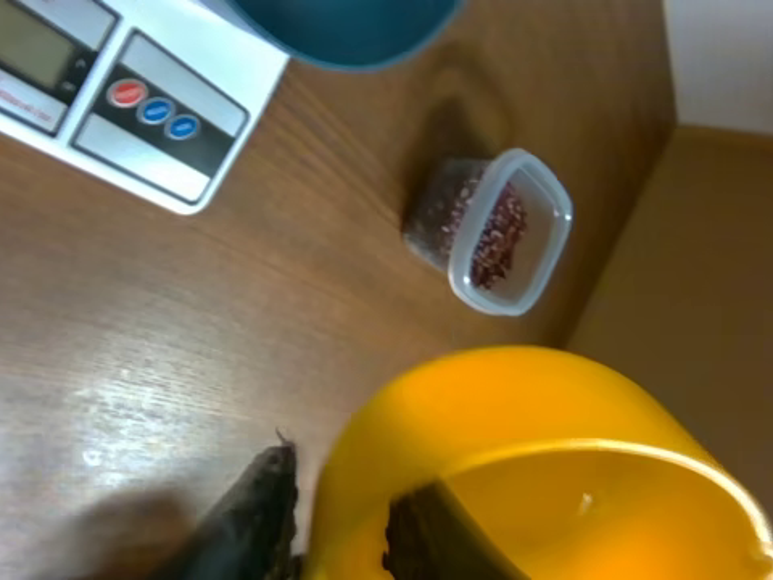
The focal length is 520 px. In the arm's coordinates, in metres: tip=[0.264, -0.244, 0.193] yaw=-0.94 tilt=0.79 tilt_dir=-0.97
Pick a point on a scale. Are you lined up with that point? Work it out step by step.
Scale: pixel (128, 82)
Going straight down, the gripper lands at: (8, 210)
Error right in the image ≈ 0.053 m
Error up in the image ≈ 0.049 m
Image right, in the arm's axes = (cos(yaw), sin(yaw)) = (cos(-0.94), sin(-0.94)) = (0.590, -0.808)
Image up, in the arm's axes = (-sin(yaw), cos(yaw)) = (0.808, 0.590)
Move = error right × image right + error up × image up = 0.053 × (0.590, -0.808) + 0.049 × (0.808, 0.590) = (0.071, -0.014) m
New position = tip + move = (0.264, -0.244) + (0.071, -0.014) = (0.335, -0.258) m
Length of the move = √(0.071² + (-0.014)²) = 0.072 m
Lined up (within 0.02 m)? 0.072 ≥ 0.02, so no
